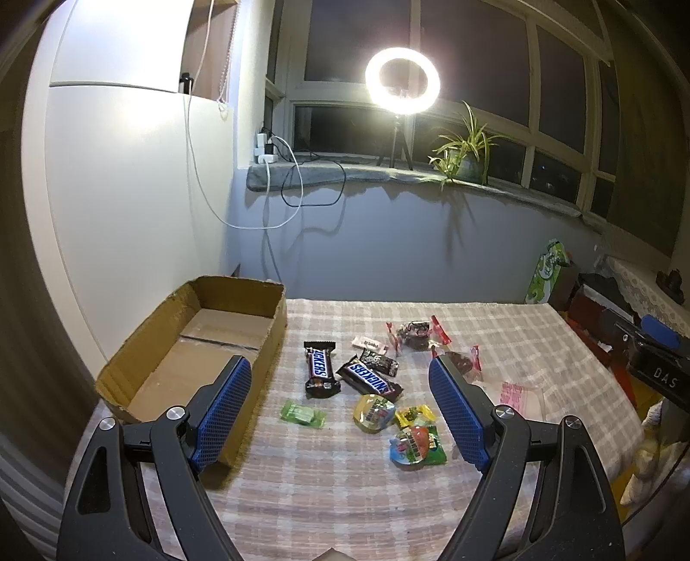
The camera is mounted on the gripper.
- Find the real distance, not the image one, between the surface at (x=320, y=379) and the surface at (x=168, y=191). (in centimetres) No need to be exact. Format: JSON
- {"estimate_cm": 43}
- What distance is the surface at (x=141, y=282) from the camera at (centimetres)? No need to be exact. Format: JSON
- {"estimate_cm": 35}
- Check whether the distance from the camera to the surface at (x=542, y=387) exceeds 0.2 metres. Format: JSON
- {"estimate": true}
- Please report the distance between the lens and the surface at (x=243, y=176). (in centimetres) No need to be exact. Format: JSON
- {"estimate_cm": 72}
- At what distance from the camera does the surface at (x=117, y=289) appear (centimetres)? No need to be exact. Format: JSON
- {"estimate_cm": 29}
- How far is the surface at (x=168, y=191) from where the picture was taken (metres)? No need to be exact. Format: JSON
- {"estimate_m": 0.40}
